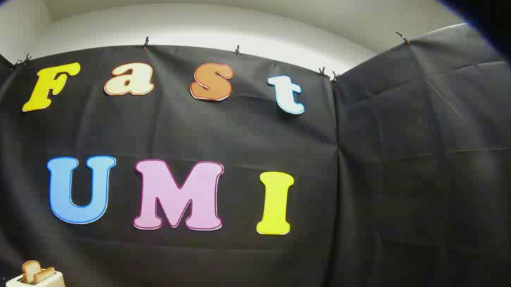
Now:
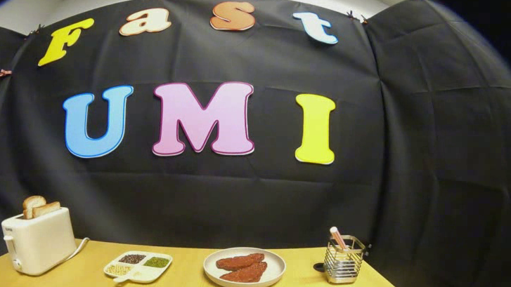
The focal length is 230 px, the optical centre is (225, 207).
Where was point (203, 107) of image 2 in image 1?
[179, 186]
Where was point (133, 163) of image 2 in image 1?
[114, 232]
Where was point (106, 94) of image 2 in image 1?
[90, 162]
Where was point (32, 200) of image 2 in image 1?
[30, 264]
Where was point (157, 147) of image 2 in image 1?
[138, 221]
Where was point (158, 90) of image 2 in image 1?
[139, 165]
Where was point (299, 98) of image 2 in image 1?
[262, 176]
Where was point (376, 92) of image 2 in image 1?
[333, 161]
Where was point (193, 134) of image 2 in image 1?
[170, 211]
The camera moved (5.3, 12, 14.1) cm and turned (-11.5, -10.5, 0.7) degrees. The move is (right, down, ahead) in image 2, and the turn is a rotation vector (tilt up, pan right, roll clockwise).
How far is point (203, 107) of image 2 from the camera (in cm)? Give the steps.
In image 1: (179, 186)
Lens distortion: too large to triangulate
Depth by eye ≈ 71.9 cm
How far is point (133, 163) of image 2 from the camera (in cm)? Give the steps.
In image 1: (114, 232)
Lens distortion: too large to triangulate
Depth by eye ≈ 74.8 cm
